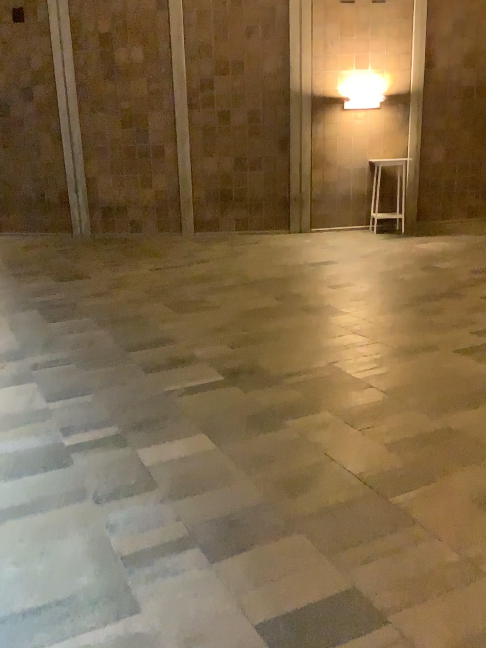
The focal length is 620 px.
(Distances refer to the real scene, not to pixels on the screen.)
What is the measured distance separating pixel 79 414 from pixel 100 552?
1415 millimetres

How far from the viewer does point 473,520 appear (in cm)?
257

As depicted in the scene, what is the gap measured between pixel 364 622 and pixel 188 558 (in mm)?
704

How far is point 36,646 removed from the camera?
1979mm

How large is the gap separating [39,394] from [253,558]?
223cm

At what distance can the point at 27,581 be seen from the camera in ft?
7.46

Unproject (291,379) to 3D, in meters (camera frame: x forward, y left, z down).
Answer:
(4.19, -0.33, 0.38)

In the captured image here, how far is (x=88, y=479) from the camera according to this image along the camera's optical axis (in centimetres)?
299

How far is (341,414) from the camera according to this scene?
3.64 m

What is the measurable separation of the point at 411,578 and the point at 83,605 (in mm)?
1172

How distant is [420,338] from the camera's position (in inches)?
196

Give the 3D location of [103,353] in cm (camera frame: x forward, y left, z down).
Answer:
(482, 108, 23)

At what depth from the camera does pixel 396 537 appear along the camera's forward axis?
2484 mm

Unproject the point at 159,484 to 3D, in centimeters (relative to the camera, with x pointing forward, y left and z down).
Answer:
(293, 40, 76)

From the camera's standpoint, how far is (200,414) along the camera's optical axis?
371 cm

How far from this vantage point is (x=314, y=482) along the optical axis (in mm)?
2919

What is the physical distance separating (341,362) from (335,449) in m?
1.35

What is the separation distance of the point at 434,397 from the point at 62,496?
2.28 meters
